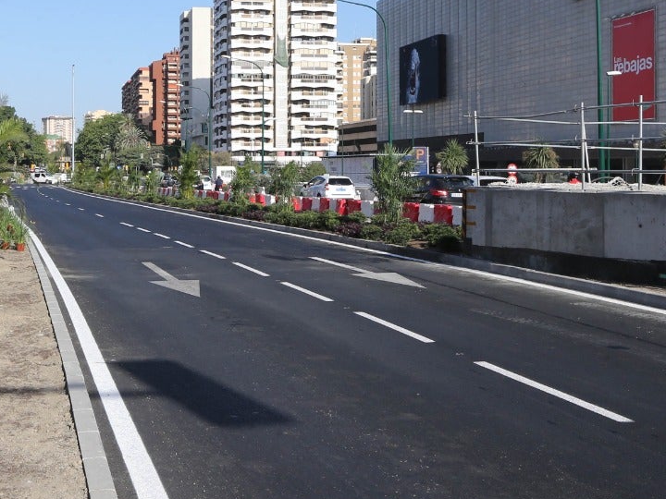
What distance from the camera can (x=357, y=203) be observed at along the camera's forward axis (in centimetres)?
3085

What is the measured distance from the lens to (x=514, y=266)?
19402 mm

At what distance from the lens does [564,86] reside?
61.7 m

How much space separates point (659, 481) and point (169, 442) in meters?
3.30

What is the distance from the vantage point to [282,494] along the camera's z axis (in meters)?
6.33

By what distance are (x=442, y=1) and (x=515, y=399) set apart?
2874 inches

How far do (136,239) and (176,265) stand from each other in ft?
25.9

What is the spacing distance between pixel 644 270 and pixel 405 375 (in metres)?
7.53

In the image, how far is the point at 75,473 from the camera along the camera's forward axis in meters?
6.48

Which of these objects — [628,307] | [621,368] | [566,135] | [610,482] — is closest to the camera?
[610,482]

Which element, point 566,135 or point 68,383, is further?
point 566,135

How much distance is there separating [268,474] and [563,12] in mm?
59132

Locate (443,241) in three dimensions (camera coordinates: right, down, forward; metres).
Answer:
(2.38, -0.20, 22.60)

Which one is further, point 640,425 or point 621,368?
point 621,368

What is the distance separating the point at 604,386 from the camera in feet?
31.4

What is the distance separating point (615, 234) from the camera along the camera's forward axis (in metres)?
16.6

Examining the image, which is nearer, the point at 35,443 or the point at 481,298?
the point at 35,443

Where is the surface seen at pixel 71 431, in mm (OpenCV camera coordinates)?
(-1970, 1374, 7499)

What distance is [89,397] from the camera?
8.64 metres

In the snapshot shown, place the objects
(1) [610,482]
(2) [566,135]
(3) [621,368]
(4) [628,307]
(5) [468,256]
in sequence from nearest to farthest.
1. (1) [610,482]
2. (3) [621,368]
3. (4) [628,307]
4. (5) [468,256]
5. (2) [566,135]

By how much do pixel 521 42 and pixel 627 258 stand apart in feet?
173

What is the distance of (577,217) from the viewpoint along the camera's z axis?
57.0ft

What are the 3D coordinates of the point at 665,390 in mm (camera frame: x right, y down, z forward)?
(2883, 1215, 9465)
